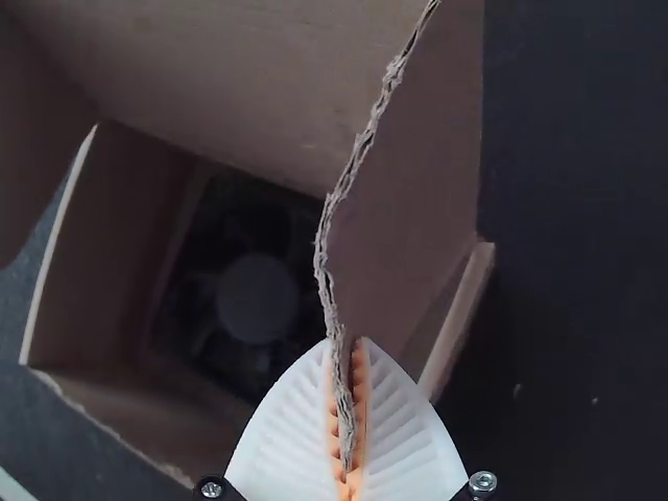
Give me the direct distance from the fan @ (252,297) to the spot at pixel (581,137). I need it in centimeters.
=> I'd say 17.6 centimeters.
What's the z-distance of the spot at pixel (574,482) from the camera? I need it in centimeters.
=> That's 24.1 centimeters.
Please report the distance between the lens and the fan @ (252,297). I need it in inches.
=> The camera is 10.1 inches from the fan @ (252,297).
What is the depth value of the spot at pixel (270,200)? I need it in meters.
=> It's about 0.258 meters away.
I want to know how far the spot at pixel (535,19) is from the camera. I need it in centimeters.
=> About 26.5 centimeters.
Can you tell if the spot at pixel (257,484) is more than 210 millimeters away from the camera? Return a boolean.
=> false
